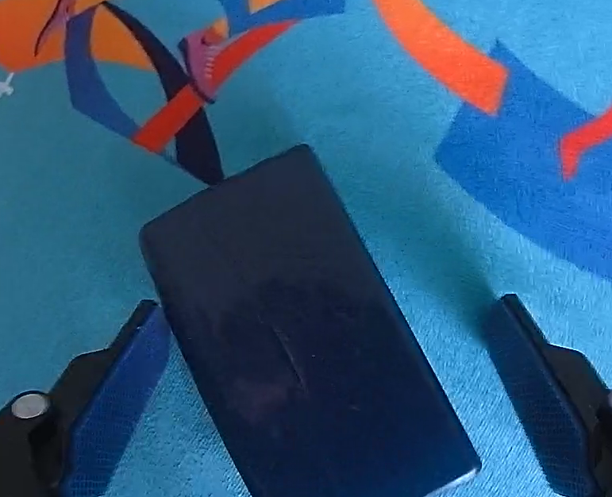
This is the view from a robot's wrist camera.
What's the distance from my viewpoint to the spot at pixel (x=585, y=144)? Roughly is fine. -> Around 122 millimeters.
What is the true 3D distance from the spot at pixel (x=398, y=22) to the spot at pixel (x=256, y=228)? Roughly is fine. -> That's roughly 81 millimeters.
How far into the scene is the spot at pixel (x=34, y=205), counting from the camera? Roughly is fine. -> The camera is 151 millimeters from the spot at pixel (x=34, y=205).
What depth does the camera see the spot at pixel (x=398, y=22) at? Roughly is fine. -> Depth: 139 millimeters.
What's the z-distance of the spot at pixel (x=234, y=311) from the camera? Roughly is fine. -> I'd estimate 109 millimeters.
